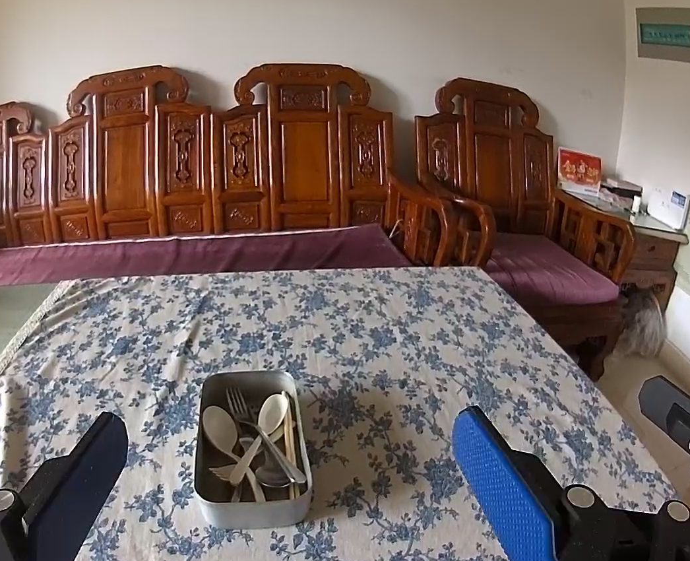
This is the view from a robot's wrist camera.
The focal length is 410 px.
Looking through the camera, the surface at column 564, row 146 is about 68.6 in away.
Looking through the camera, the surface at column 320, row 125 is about 58.8 in away.
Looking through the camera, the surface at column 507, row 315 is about 32.5 in away.
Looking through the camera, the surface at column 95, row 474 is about 3.2 in away.
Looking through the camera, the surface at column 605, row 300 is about 48.0 in away.
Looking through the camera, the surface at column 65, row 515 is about 2.5 in away.
